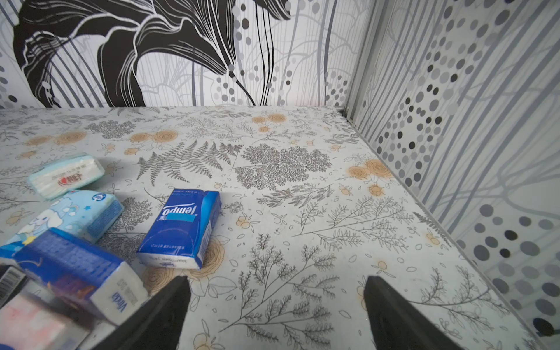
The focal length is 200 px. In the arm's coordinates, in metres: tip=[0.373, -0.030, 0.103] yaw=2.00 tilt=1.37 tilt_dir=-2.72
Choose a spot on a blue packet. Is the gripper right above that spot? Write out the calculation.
Blue packet: pixel (173, 246)
Going straight down, the gripper lands at: (271, 343)
Offset right in the picture ≈ -0.087 m
Offset up in the picture ≈ 0.054 m
Picture right, in the arm's axes = (cos(yaw), sin(yaw)) = (cos(2.00), sin(2.00)) = (-0.416, 0.909)
Picture up, in the arm's axes = (-sin(yaw), cos(yaw)) = (-0.909, -0.416)
Move = offset right · picture right + offset up · picture up = -0.087 · (-0.416, 0.909) + 0.054 · (-0.909, -0.416) = (-0.013, -0.102) m
Goal = tip + move = (0.373, -0.030) + (-0.013, -0.102) = (0.360, -0.132) m
Distance to move = √((-0.013)² + (-0.102)²) = 0.103 m
Lined up (within 0.02 m)? 0.103 ≥ 0.02, so no
